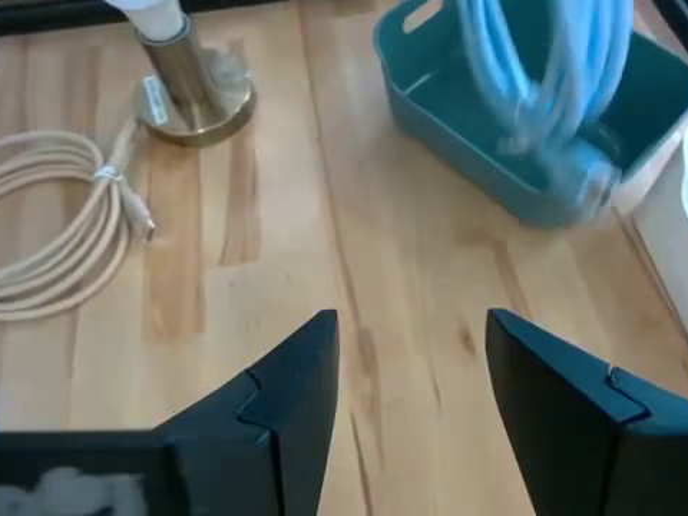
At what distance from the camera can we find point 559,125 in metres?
0.22

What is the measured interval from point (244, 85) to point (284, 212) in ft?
0.41

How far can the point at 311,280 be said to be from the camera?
33.7cm

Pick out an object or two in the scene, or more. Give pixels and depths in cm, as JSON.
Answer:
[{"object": "teal bin", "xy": [462, 155], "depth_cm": 34.1}]

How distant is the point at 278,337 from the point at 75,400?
0.13 metres

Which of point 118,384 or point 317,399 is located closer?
point 317,399

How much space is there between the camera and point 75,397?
1.018ft

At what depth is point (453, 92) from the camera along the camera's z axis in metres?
0.40

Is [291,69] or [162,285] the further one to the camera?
[291,69]

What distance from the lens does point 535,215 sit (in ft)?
1.07

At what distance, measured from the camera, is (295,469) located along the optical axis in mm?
69

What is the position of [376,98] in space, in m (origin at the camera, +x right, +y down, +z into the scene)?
(0.029, -0.140, 0.408)

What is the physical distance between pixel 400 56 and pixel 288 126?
0.11 m

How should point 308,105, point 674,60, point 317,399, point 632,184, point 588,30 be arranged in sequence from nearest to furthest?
point 317,399 → point 588,30 → point 674,60 → point 632,184 → point 308,105

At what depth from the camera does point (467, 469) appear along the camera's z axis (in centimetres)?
27.6

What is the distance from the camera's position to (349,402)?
0.30 meters

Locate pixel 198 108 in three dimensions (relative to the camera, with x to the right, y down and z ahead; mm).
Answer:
(-118, -123, 391)

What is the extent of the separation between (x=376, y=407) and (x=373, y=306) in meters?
0.07
